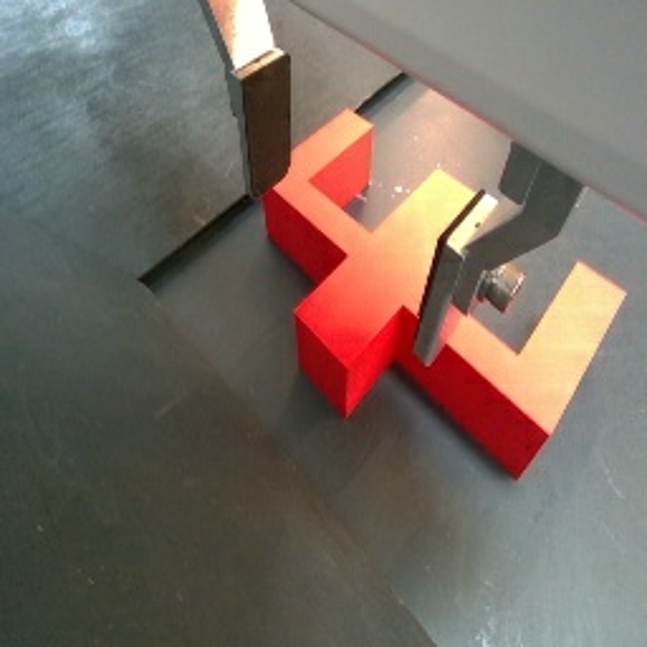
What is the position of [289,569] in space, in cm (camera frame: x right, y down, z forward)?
(-0.7, 5.1, 11.0)

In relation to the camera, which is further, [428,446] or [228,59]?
[428,446]

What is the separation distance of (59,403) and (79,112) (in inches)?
5.36

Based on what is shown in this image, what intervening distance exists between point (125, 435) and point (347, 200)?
0.164 m

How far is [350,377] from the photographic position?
0.503ft

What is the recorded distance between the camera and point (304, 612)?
0.335 ft

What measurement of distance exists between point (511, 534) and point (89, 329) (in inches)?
6.46

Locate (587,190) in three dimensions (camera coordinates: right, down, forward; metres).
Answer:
(0.166, -0.062, 0.239)

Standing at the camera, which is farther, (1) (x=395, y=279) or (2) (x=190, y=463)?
(1) (x=395, y=279)

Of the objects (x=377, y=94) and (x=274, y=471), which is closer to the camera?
(x=274, y=471)

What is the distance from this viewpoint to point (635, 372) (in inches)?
7.00

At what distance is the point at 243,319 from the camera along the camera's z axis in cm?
19.7

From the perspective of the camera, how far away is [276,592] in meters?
0.101

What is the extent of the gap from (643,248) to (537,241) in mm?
183

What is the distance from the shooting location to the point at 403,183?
0.245 metres

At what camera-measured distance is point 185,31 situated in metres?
0.217

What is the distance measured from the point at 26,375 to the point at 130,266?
0.336ft

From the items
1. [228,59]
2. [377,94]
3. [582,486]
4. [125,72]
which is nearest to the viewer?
[228,59]

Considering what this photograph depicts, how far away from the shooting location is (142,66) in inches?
8.13

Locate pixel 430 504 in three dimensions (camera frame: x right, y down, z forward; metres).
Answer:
(0.044, 0.051, 0.152)

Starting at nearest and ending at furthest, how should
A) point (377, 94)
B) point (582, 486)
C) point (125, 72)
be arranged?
point (582, 486)
point (125, 72)
point (377, 94)

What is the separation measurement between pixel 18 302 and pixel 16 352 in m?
0.025

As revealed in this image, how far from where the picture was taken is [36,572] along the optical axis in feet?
0.238
